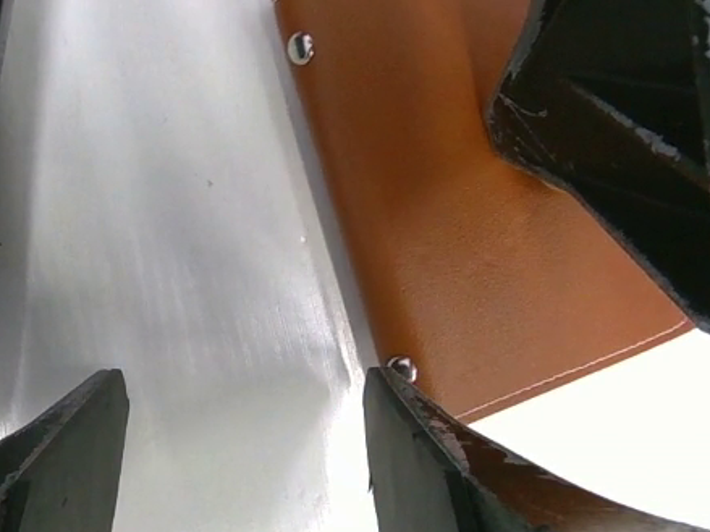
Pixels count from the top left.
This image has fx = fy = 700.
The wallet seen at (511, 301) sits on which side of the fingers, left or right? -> right
